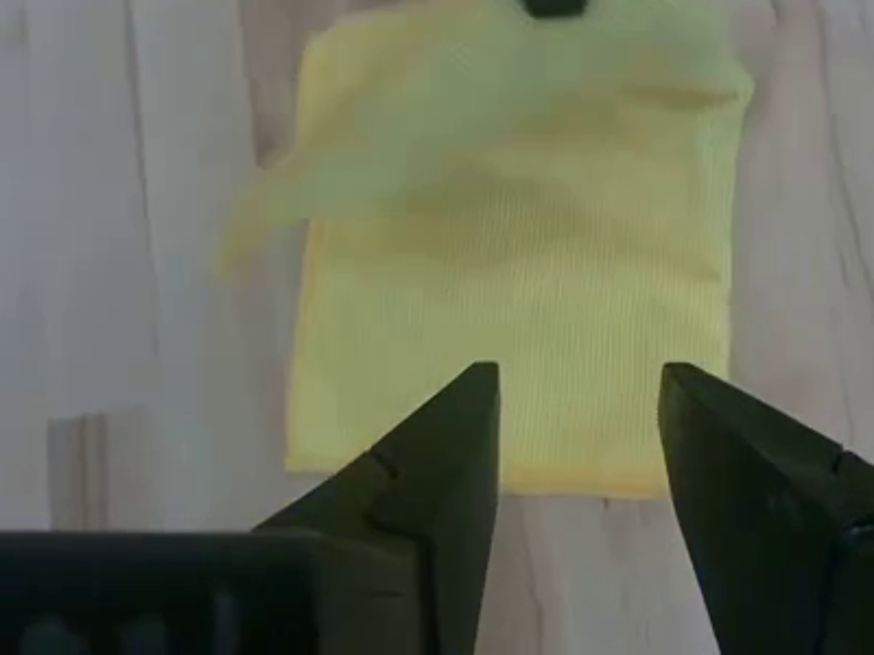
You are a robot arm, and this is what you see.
<question>After a 25 cm push forward along its pointing axis, is the end effector still shy of the yellow towel at (512,274)? True or false?</question>
<answer>false</answer>
<question>Does the yellow towel at (512,274) appear on the left or right relative to the tool tip?</question>
<answer>left</answer>
